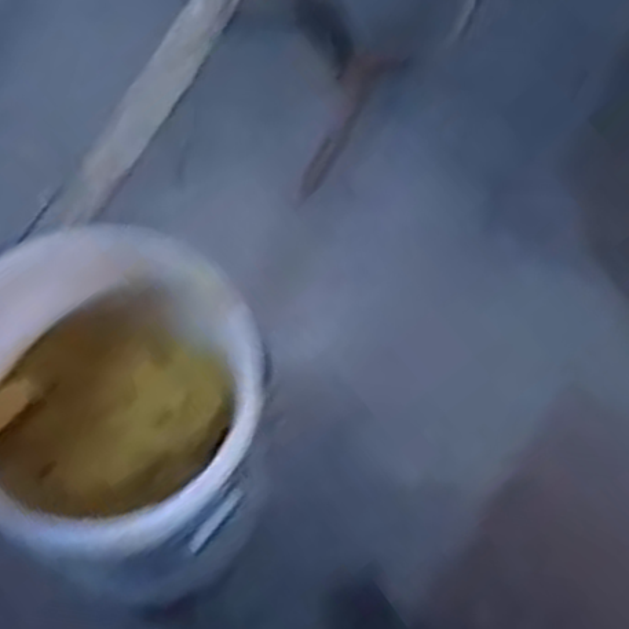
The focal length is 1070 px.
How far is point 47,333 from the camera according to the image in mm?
1195

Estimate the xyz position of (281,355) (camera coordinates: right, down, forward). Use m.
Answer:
(-0.053, 0.065, 1.681)

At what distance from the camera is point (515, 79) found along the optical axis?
6.728 feet

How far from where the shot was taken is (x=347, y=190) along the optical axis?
1.922 m

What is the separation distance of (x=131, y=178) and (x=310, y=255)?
0.333m

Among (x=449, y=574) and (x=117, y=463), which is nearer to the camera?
(x=117, y=463)

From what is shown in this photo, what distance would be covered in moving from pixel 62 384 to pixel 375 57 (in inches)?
45.29

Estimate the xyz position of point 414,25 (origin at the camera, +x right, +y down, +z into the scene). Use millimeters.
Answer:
(199, -579, 2159)

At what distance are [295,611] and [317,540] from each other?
10.9cm

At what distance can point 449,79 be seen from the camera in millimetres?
2077

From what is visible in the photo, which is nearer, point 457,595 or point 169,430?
point 169,430

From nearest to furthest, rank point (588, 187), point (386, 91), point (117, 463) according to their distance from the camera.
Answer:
point (117, 463)
point (588, 187)
point (386, 91)

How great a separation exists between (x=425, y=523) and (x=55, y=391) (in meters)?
0.630

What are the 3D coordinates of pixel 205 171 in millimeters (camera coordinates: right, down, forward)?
(-187, -246, 1819)

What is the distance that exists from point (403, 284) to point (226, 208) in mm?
326

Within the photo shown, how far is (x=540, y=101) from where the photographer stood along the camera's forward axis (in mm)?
2018

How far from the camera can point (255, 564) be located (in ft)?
5.298

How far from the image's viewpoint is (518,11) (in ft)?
7.096

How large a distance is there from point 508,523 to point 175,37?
2.858 ft

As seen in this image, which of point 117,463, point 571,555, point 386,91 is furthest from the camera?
point 386,91

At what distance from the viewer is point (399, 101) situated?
80.39 inches

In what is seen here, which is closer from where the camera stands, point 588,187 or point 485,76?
point 588,187

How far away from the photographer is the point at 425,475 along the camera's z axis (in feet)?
5.249
